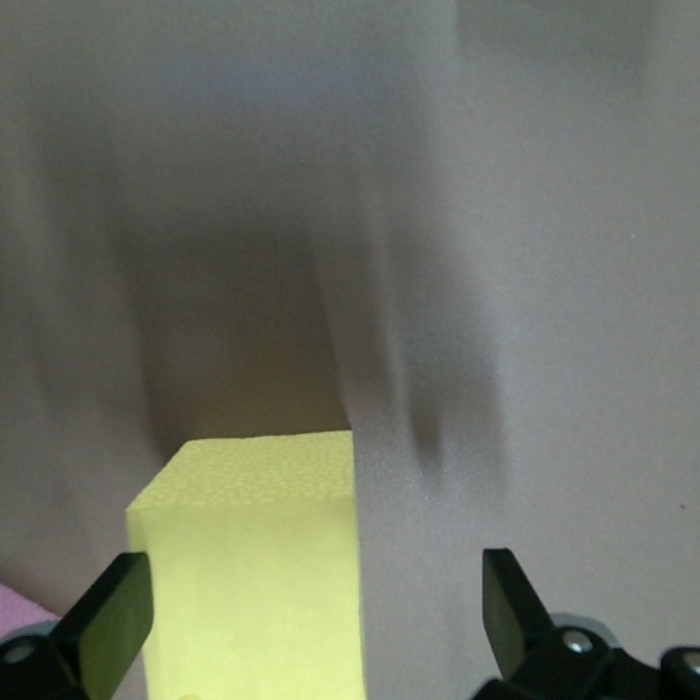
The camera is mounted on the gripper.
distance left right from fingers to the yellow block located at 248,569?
Left by 1.6 cm
